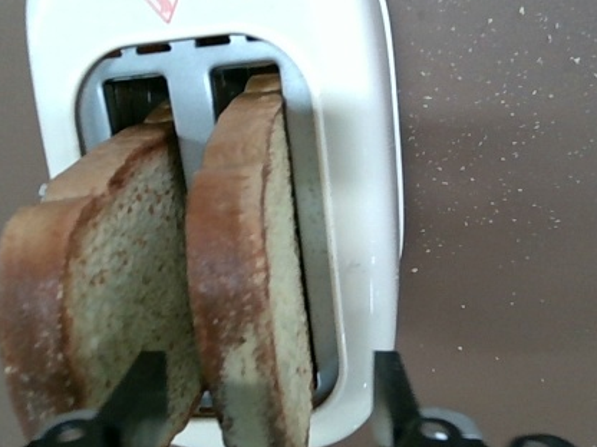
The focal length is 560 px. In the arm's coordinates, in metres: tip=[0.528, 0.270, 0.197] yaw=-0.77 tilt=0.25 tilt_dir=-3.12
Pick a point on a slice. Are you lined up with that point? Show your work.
Slice: at (243, 245)
Spot straight below the gripper: (268, 376)
Gap right in the image ≈ 0.001 m
Gap up in the image ≈ 0.051 m
Image right, in the arm's axes = (cos(yaw), sin(yaw)) = (cos(-0.77), sin(-0.77)) = (0.718, -0.696)
Image up, in the arm's axes = (-sin(yaw), cos(yaw)) = (0.696, 0.718)
Move = gap right * image right + gap up * image up = 0.001 * (0.718, -0.696) + 0.051 * (0.696, 0.718) = (0.036, 0.036) m
Target = tip + move = (0.528, 0.270) + (0.036, 0.036) = (0.564, 0.306) m
Length of the move = sqrt(0.036^2 + 0.036^2) = 0.051 m
Lined up (within 0.02 m)? 0.051 >= 0.02, so no
